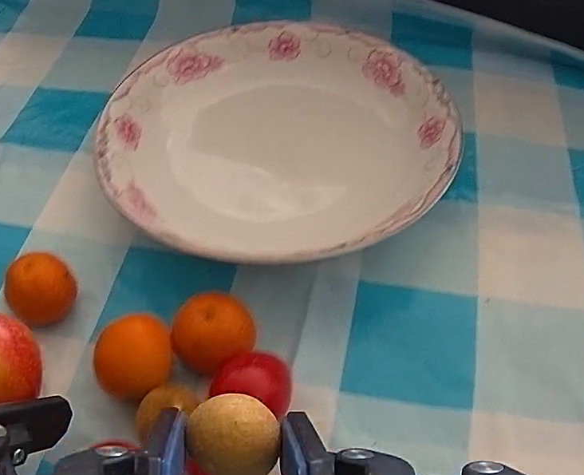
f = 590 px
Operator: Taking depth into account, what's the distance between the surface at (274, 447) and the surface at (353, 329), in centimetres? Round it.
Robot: 13
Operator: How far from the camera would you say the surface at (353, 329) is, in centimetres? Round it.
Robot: 26
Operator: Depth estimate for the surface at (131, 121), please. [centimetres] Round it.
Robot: 31
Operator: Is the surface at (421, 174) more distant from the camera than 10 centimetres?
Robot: Yes
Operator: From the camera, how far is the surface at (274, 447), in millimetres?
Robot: 135
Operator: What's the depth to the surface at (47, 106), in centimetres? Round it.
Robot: 36
